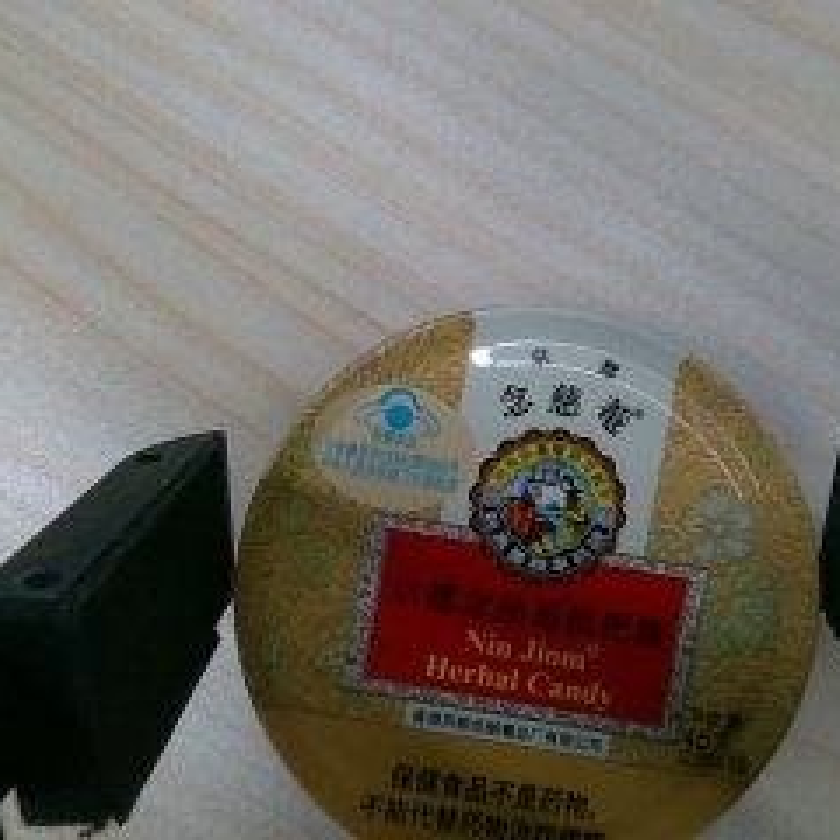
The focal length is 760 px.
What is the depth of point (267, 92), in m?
0.11
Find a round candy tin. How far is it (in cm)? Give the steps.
Pixel: (526, 589)
Opposite edges: (239, 569), (813, 577)
Size in pixels = √((813 - 239)² + (577 - 569)²) = 574 px
Physical size ≈ 6.1 cm
Depth = focal length × physical size / size in pixels = 760 × 6.1 / 574 = 8.1 cm
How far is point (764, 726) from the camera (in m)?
0.08
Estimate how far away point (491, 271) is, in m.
0.11
